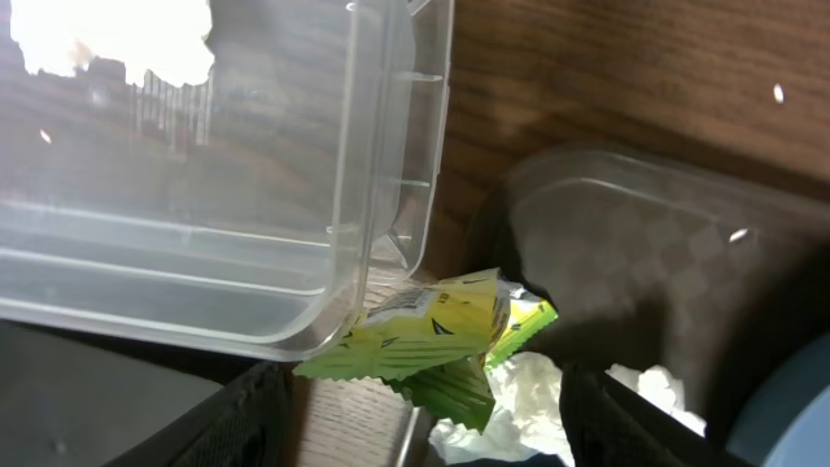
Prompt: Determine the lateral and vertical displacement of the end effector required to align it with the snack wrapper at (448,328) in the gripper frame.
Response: 0.3 in to the right, then 0.4 in up

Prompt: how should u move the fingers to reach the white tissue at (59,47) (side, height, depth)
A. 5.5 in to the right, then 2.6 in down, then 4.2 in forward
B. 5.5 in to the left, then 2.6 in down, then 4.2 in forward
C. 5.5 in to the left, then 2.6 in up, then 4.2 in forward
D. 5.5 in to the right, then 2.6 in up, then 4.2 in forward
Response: C

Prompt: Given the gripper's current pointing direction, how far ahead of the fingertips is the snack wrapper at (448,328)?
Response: 0.3 in

